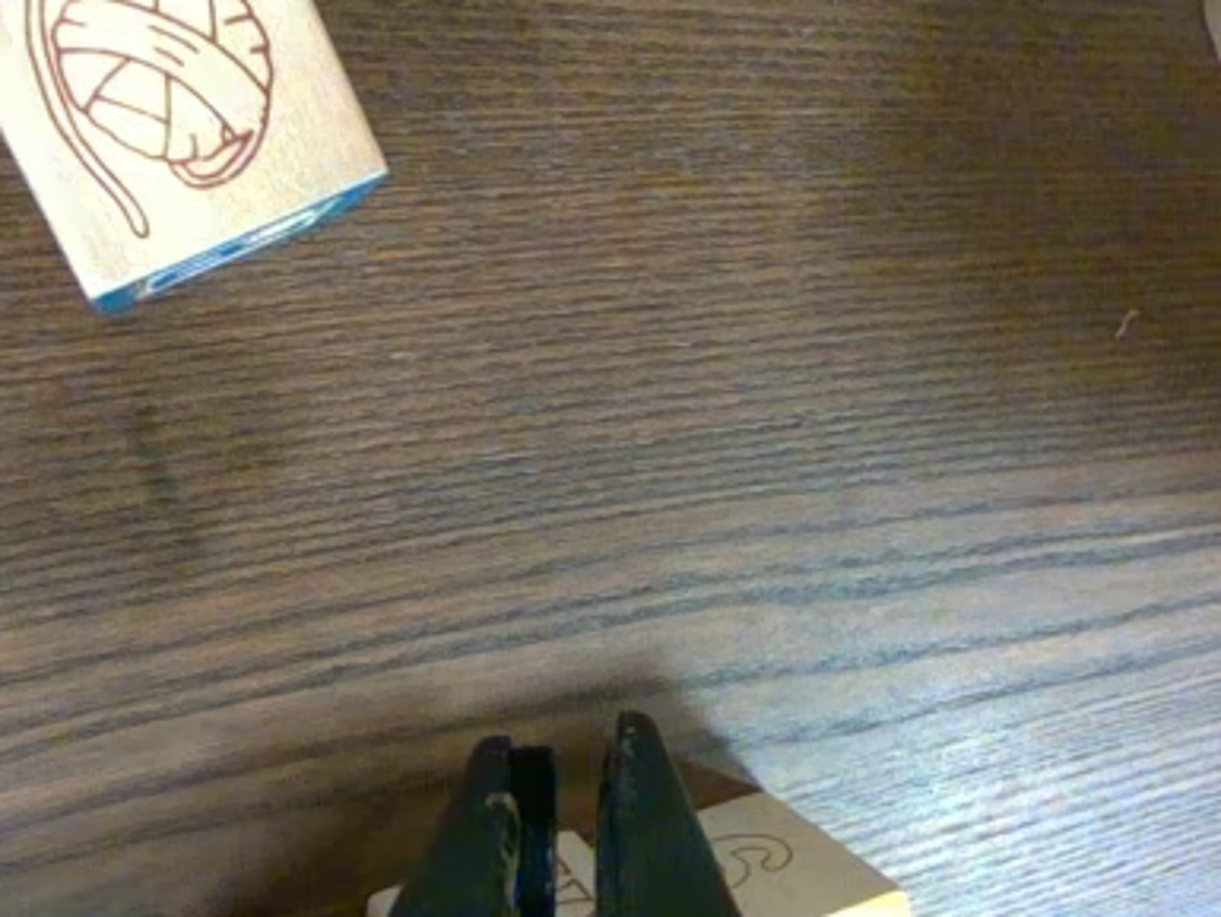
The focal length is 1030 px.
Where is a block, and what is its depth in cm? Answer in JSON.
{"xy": [131, 14], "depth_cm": 9.1}
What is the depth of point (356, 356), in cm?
13.0
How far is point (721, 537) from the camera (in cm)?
14.9
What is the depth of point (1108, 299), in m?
0.172
